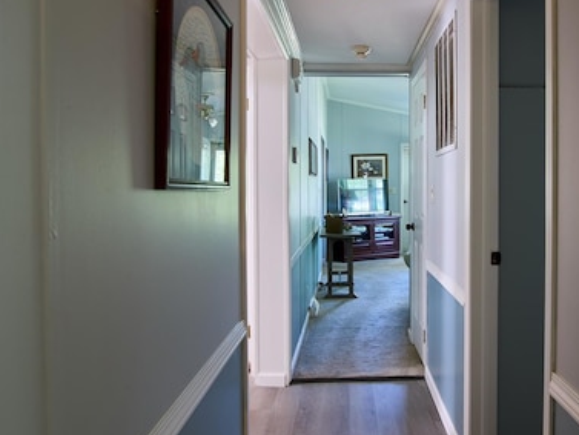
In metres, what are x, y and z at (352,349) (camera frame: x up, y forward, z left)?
(-1.05, 3.78, -0.52)

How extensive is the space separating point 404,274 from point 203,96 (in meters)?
6.14

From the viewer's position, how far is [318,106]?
614 cm

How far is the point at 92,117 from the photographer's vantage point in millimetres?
788

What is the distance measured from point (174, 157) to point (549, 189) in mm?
907

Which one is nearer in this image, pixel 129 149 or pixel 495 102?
pixel 129 149

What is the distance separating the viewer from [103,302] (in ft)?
2.74

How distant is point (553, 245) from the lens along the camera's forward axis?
43.6 inches

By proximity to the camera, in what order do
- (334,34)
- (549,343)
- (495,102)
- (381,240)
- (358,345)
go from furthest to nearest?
1. (381,240)
2. (358,345)
3. (334,34)
4. (495,102)
5. (549,343)

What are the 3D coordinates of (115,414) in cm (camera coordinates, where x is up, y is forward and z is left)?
(-33, 89, 29)

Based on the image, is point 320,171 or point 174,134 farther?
point 320,171

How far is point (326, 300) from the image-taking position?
545cm

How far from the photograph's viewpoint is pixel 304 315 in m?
4.20

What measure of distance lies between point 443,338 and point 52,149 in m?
2.37

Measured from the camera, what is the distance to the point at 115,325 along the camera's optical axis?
88 centimetres

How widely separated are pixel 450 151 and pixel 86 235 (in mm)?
1963

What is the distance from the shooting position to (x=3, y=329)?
633 mm

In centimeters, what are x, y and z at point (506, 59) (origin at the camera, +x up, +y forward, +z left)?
(71, 195, -97)

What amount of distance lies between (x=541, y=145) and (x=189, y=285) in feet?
5.39

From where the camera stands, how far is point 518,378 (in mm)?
2052

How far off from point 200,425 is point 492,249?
1.32m

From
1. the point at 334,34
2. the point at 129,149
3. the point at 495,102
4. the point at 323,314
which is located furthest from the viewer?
the point at 323,314

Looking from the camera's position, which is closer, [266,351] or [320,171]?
[266,351]
